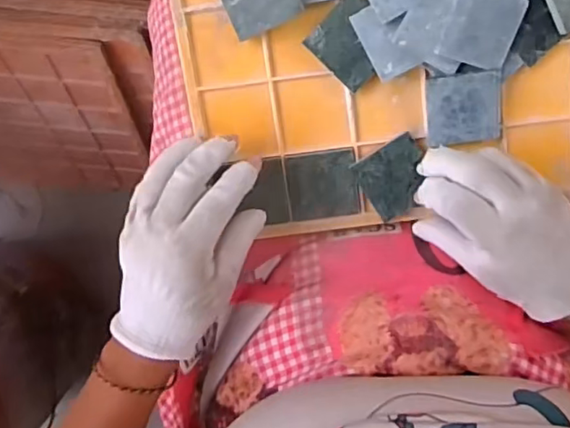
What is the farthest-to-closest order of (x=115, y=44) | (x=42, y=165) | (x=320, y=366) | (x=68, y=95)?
(x=42, y=165) → (x=68, y=95) → (x=115, y=44) → (x=320, y=366)

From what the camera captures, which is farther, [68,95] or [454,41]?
[68,95]

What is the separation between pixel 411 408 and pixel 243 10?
0.26 m

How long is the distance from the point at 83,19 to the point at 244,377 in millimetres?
383

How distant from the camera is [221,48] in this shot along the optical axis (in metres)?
0.40

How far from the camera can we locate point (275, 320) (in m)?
0.41

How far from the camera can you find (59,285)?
0.89 metres

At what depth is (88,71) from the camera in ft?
2.09

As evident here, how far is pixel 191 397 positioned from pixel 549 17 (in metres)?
0.37

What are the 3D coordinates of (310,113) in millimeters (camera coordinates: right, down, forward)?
(18, -71, 404)

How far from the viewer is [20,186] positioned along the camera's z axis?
0.94 meters

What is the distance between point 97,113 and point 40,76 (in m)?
0.08

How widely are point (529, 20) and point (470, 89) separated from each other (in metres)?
0.06

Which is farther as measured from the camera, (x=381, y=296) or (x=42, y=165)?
(x=42, y=165)

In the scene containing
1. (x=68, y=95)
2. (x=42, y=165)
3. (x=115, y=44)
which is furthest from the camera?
(x=42, y=165)

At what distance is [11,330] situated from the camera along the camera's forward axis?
2.397 ft

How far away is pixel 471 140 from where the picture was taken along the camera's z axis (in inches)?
15.19

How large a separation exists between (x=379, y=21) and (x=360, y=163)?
0.315ft

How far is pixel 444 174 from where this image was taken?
1.197ft

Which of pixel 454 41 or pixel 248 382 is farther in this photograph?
pixel 248 382

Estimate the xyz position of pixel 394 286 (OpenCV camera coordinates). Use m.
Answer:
(0.074, 0.049, 0.389)

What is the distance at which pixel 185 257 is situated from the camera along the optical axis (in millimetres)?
352

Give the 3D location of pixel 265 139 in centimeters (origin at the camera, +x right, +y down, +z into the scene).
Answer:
(-1.3, -5.2, 40.8)
